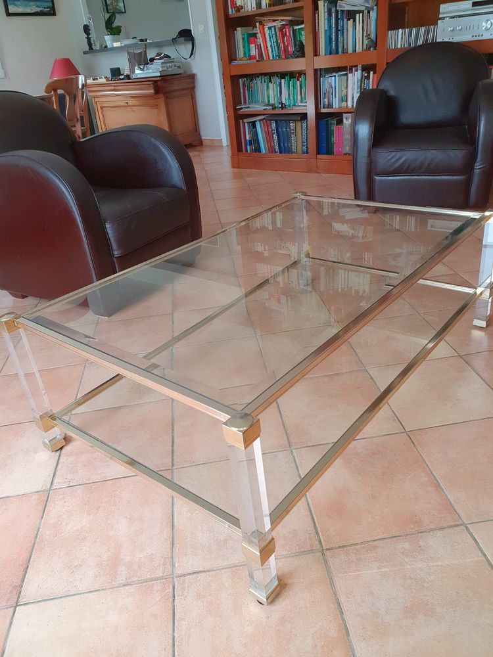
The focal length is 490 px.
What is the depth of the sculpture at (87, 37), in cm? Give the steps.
Endpoints: (85, 23), (92, 50)
Physical size ≈ 40.8 cm
Size in the image = √((92 − 85)² + (50 − 23)²) = 28 px
Distance from the camera = focal length × physical size ÷ size in the image = 490 × 40.8 ÷ 28 = 714.0 cm
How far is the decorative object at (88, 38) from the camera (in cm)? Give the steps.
Endpoints: (85, 23), (92, 50)
Physical size ≈ 41.2 cm
Size in the image = √((92 − 85)² + (50 − 23)²) = 28 px
Distance from the camera = focal length × physical size ÷ size in the image = 490 × 41.2 ÷ 28 = 721.0 cm
